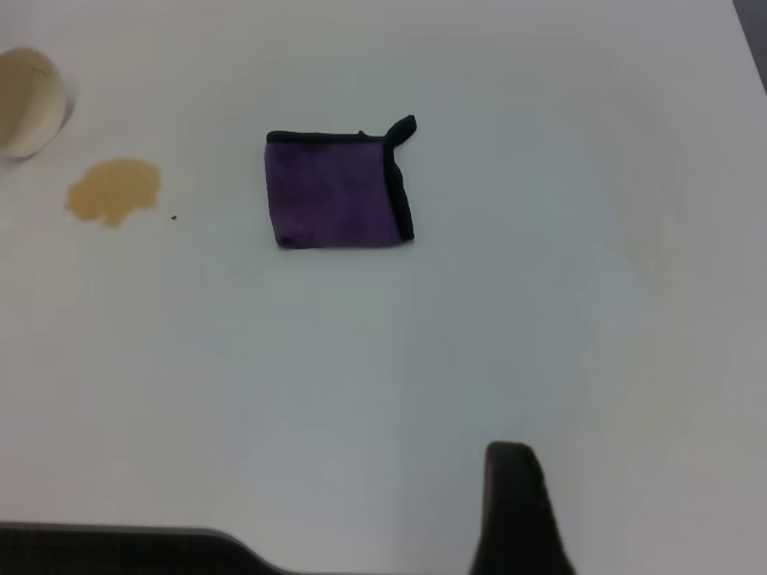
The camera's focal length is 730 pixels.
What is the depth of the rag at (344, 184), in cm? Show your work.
Actual size ≈ 11.2 cm
Endpoints: (266, 188), (403, 181)
Apparent size = √((403 − 266)² + (188 − 181)²) = 137 px
Distance = focal length × actual size / apparent size = 730 × 11.2 / 137 = 59.7 cm
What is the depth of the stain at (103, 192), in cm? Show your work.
Actual size ≈ 7.5 cm
Endpoints: (67, 192), (159, 192)
Apparent size = 159 − 67 = 92 px
Distance = focal length × actual size / apparent size = 730 × 7.5 / 92 = 59.5 cm
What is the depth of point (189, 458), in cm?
48.7
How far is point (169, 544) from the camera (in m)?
0.458
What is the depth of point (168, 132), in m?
0.642
